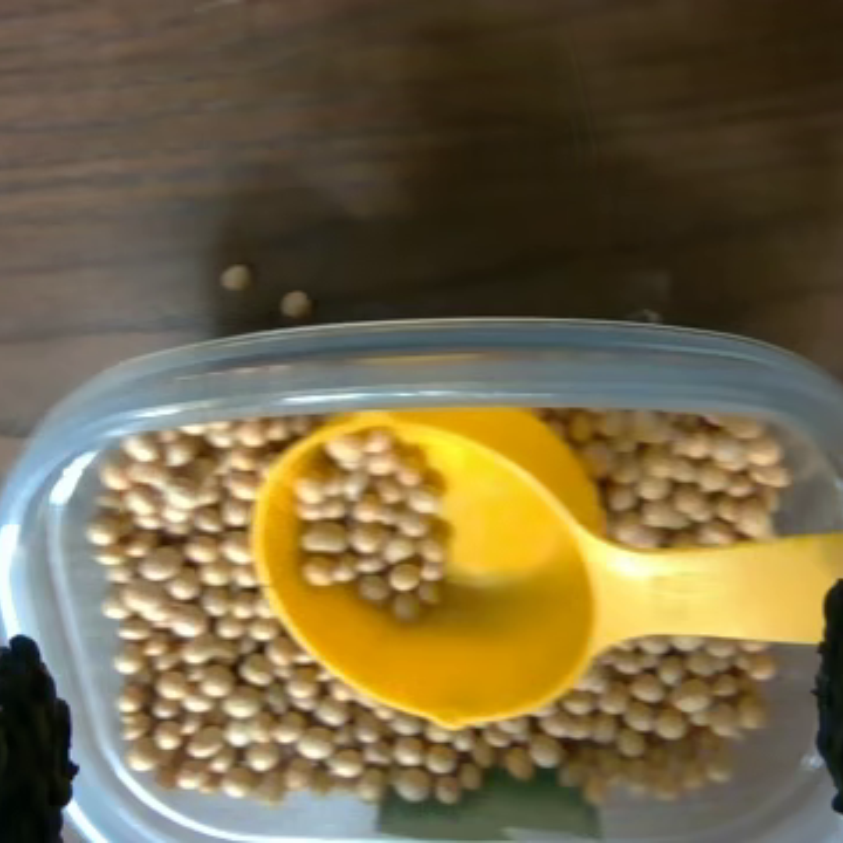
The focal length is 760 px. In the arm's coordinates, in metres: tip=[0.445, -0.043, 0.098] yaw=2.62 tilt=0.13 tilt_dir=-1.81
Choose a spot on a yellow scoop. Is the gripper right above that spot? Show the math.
Yellow scoop: pixel (556, 593)
Going straight down, the gripper lands at: (424, 496)
Error right in the image ≈ 0.025 m
Error up in the image ≈ -0.014 m
Image right, in the arm's axes = (cos(yaw), sin(yaw)) = (cos(2.62), sin(2.62)) = (-0.867, 0.498)
Image up, in the arm's axes = (-sin(yaw), cos(yaw)) = (-0.498, -0.867)
Move = error right × image right + error up × image up = 0.025 × (-0.867, 0.498) + (-0.014) × (-0.498, -0.867) = (-0.015, 0.025) m
Target = tip + move = (0.445, -0.043) + (-0.015, 0.025) = (0.430, -0.018) m
Length of the move = √((-0.015)² + 0.025²) = 0.029 m
Lined up (within 0.02 m)? 0.029 ≥ 0.02, so no
